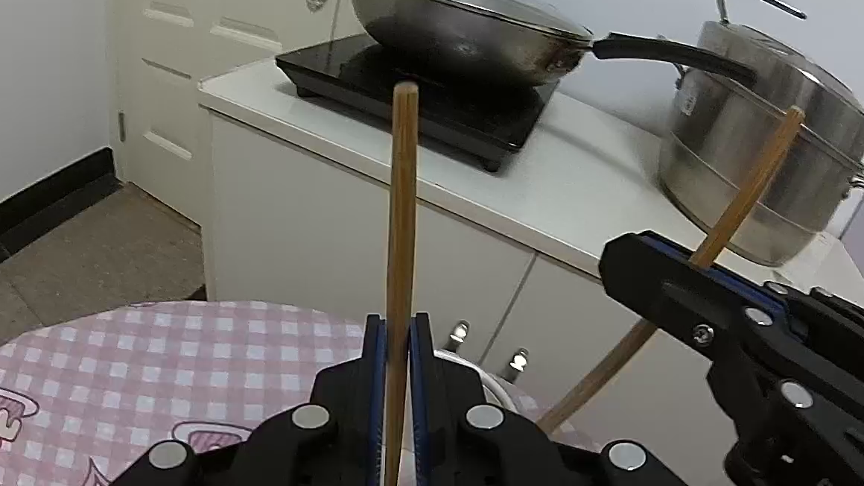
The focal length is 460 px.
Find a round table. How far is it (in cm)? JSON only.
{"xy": [42, 424], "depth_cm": 20.3}
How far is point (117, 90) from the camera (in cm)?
134.3
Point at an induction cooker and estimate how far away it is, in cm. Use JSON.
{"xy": [431, 96], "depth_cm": 47.5}
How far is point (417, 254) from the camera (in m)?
0.44
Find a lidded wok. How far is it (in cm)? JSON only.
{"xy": [467, 28], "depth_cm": 43.7}
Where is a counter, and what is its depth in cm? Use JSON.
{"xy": [541, 192], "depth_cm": 43.9}
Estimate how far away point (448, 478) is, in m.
0.07
